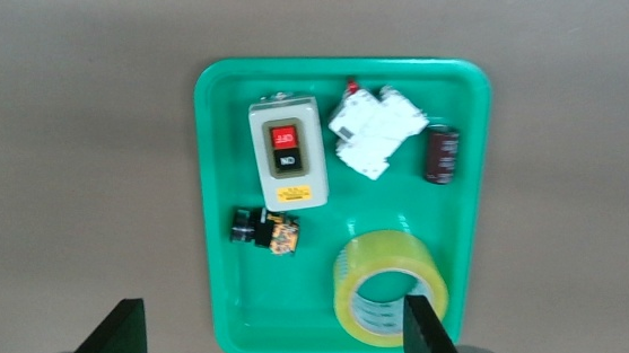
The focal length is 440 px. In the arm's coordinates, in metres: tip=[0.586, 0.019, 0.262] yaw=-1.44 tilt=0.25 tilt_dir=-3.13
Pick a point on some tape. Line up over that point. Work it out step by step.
Tape: pixel (376, 253)
Where the gripper would land: (298, 127)
Offset right in the picture ≈ 0.072 m
Offset up in the picture ≈ -0.134 m
Picture right, in the arm's axes = (cos(yaw), sin(yaw)) = (cos(-1.44), sin(-1.44)) = (0.130, -0.991)
Picture up, in the arm's axes = (-sin(yaw), cos(yaw)) = (0.991, 0.130)
Move = offset right × picture right + offset up × picture up = 0.072 × (0.130, -0.991) + (-0.134) × (0.991, 0.130) = (-0.123, -0.089) m
Goal = tip + move = (0.586, 0.019) + (-0.123, -0.089) = (0.463, -0.070) m
Length of the move = √((-0.123)² + (-0.089)²) = 0.152 m
Lined up before moving (within 0.02 m)? 0.152 ≥ 0.02, so no
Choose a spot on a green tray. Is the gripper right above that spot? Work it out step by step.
Green tray: pixel (273, 315)
Where the gripper would land: (298, 127)
Offset right in the picture ≈ -0.036 m
Offset up in the picture ≈ -0.238 m
Picture right, in the arm's axes = (cos(yaw), sin(yaw)) = (cos(-1.44), sin(-1.44)) = (0.130, -0.991)
Picture up, in the arm's axes = (-sin(yaw), cos(yaw)) = (0.991, 0.130)
Move = offset right × picture right + offset up × picture up = -0.036 × (0.130, -0.991) + (-0.238) × (0.991, 0.130) = (-0.241, 0.005) m
Goal = tip + move = (0.586, 0.019) + (-0.241, 0.005) = (0.345, 0.024) m
Length of the move = √((-0.241)² + 0.005²) = 0.241 m
Lined up (within 0.02 m)? 0.241 ≥ 0.02, so no
